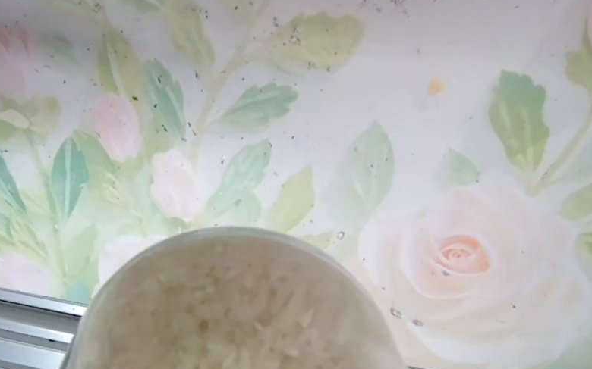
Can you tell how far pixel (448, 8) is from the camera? Approx. 11.2 inches
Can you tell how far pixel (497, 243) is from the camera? Approx. 12.6 inches
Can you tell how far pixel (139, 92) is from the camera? Approx. 12.2 inches
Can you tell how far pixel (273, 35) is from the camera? Approx. 11.6 inches
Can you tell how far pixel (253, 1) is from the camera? Approx. 11.4 inches
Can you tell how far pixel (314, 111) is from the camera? Approx. 12.0 inches
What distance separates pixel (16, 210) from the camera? Approx. 13.5 inches
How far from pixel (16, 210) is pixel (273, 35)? Approx. 8.4 inches
